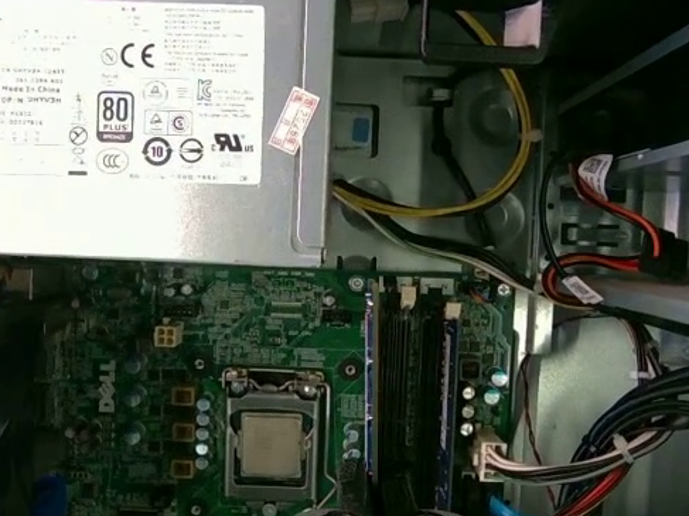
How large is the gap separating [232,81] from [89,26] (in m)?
0.036

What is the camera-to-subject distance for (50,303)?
0.258 meters

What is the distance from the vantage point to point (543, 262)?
0.281 meters

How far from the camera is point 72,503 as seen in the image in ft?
0.915

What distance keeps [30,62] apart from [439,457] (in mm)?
232

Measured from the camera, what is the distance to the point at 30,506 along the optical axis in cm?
22.8

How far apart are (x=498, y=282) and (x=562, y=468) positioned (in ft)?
0.293

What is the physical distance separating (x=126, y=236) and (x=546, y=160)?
0.712ft

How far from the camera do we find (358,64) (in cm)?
28.6

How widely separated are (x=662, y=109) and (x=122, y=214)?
0.180m

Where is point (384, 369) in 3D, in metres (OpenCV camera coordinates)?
(0.019, 0.054, 0.274)

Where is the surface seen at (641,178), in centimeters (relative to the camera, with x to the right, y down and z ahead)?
(12.4, -3.3, 23.4)

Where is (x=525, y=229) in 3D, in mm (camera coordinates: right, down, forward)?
(92, -14, 287)

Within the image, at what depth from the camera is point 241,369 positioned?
10.88 inches

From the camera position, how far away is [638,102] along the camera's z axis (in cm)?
21.3

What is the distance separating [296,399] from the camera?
0.276 m

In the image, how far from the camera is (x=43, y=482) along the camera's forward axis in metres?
0.272

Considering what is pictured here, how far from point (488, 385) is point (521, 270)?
0.060 metres

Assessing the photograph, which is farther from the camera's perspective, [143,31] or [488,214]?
[488,214]

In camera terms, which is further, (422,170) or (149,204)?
(422,170)
